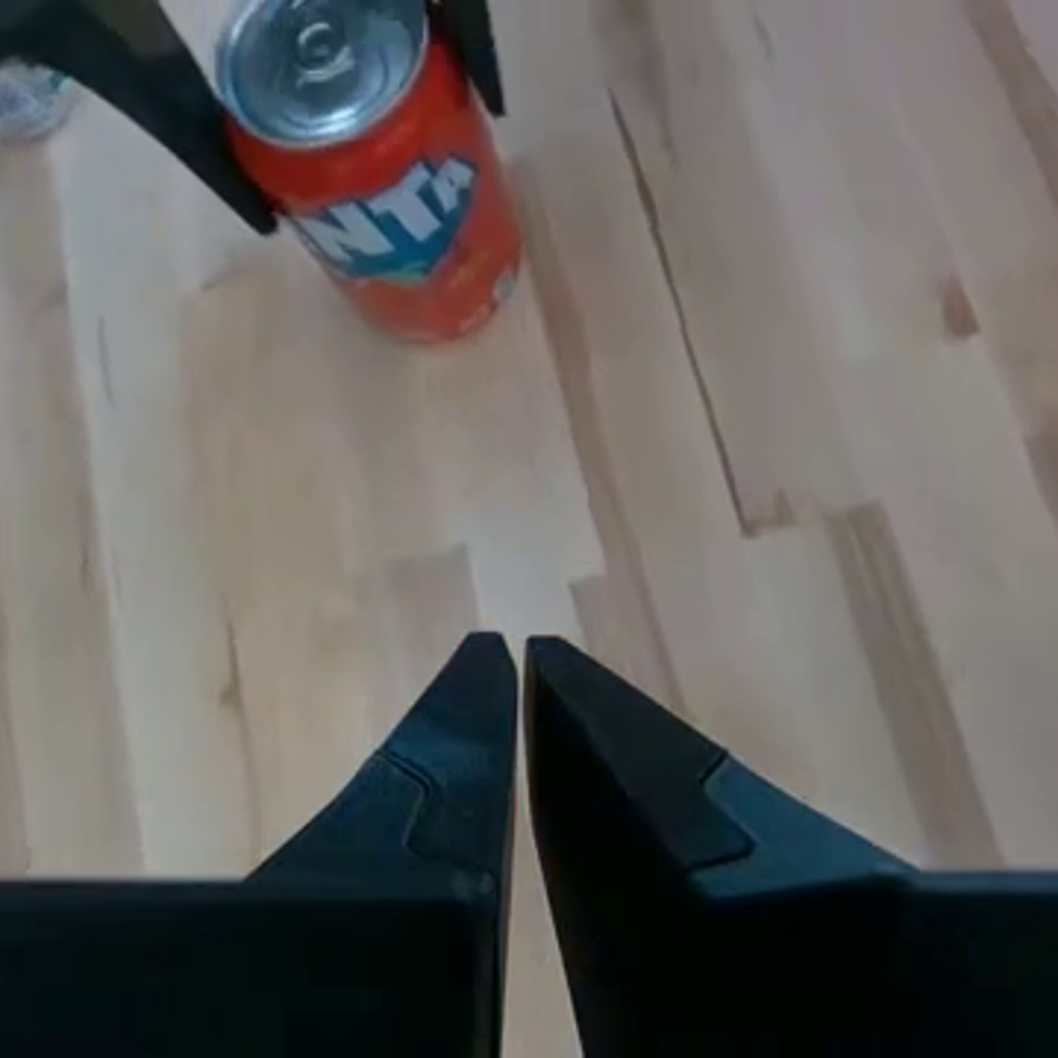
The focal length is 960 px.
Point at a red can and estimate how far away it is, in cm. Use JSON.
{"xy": [362, 136], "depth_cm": 22.3}
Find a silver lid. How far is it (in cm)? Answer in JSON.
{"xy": [321, 57], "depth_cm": 22.7}
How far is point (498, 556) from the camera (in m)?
0.32
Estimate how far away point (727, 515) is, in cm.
30.5
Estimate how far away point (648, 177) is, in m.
0.33
